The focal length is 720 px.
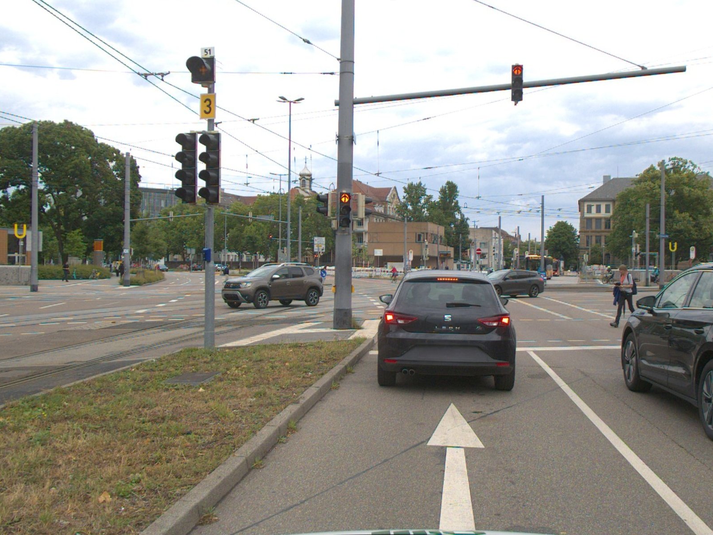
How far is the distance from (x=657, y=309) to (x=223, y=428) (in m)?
5.31

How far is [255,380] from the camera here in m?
8.74

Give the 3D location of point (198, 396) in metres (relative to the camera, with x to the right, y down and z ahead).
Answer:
(-1.69, 1.32, 7.82)

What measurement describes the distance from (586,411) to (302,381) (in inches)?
130

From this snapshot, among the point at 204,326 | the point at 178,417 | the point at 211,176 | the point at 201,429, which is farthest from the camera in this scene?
the point at 204,326

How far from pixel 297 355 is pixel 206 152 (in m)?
3.44

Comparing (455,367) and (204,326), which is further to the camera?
(204,326)

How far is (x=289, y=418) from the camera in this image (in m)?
6.67

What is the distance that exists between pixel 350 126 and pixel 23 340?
8430mm

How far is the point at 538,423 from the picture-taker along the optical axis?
7.04 m

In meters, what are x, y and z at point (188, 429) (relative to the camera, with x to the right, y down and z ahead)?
(-1.42, 1.31, 6.20)

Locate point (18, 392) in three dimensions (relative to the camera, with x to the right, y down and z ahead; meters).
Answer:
(-4.04, 1.42, 8.81)

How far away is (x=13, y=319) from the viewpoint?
20.9 meters

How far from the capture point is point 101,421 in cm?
669

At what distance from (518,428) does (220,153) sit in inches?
267

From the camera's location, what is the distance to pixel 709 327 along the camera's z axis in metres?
6.87

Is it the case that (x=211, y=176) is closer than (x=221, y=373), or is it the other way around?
(x=221, y=373)

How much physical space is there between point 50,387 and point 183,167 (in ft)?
12.8

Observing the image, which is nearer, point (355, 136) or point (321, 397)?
point (321, 397)

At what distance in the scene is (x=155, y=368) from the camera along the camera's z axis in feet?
33.6

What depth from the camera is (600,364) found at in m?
11.6

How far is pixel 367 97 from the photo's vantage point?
17.5m

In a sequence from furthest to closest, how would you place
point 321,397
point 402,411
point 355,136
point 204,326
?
point 204,326, point 355,136, point 321,397, point 402,411
